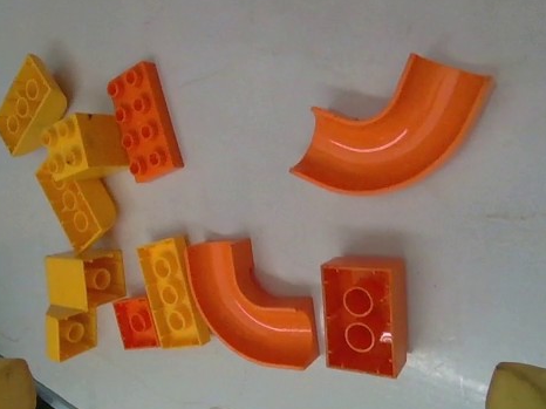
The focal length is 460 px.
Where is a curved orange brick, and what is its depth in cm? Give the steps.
Location: (375, 155)
Edges: (304, 178), (489, 76)
Size in pixels = √((489 − 304)² + (178 − 76)²) = 211 px
Real size ≈ 8.2 cm
Depth = focal length × real size / size in pixels = 460 × 8.2 / 211 = 17.9 cm
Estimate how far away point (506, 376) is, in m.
0.088
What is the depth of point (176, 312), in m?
0.265
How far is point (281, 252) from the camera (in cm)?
23.8
